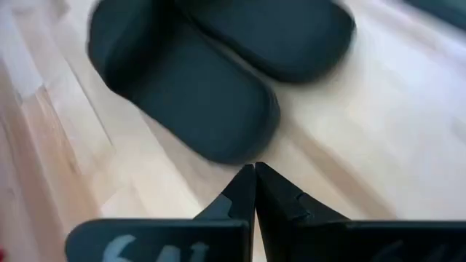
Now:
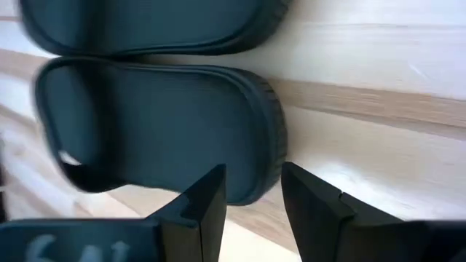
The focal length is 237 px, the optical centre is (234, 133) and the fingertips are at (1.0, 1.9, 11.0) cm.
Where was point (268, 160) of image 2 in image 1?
[245, 150]
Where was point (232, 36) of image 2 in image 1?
[284, 66]
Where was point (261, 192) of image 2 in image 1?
[221, 164]
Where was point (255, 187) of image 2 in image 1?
[222, 160]
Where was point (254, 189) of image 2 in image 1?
[220, 161]
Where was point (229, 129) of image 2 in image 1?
[235, 120]
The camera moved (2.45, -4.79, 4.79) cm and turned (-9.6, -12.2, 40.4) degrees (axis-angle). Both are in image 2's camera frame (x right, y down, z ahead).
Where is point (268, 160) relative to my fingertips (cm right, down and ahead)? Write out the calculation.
Match in image 1: (245, 150)
Lens distortion: small
With the camera's turn undone = (245, 150) rotated by (9.6, 12.2, -40.4) degrees = (288, 84)
Shift in y = 84 - 160 = -76 px
Pixels from centre = 84 - 133 = -49 px
Depth = (focal length * move down - pixels from centre * move ahead) / shift = (237 * (-4.79) - (-49) * 4.79) / (-76) = (-1135.23 - (-234.71)) / (-76) = -900.52 / (-76) = 11.8 cm
Right of the camera = (x - centre x) * depth / focal length = (268 - 234) * 11.8 / 237 = 1.7 cm
Down from the camera = (y - centre y) * depth / focal length = (160 - 133) * 11.8 / 237 = 1.3 cm
From the fingertips = (right, down, depth) - fingertips = (1.7, 1.3, 11.8) - (1.0, 1.9, 11.0) = (0.7, -0.6, 0.8) cm
Between the fingers? maybe
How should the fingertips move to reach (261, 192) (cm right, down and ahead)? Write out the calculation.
Match in image 1: (221, 164)
Lens distortion: small
With the camera's turn undone = (221, 164) rotated by (9.6, 12.2, -40.4) degrees = (278, 111)
Shift in y = 111 - 192 = -81 px
Pixels from centre = 111 - 133 = -22 px
Depth = (focal length * move down - pixels from centre * move ahead) / shift = (237 * (-4.79) - (-22) * 4.79) / (-81) = (-1135.23 - (-105.38)) / (-81) = -1029.85 / (-81) = 12.7 cm
Right of the camera = (x - centre x) * depth / focal length = (261 - 234) * 12.7 / 237 = 1.4 cm
Down from the camera = (y - centre y) * depth / focal length = (192 - 133) * 12.7 / 237 = 3.2 cm
From the fingertips = (right, down, depth) - fingertips = (1.4, 3.2, 12.7) - (1.0, 1.9, 11.0) = (0.4, 1.3, 1.7) cm
Between the fingers? no
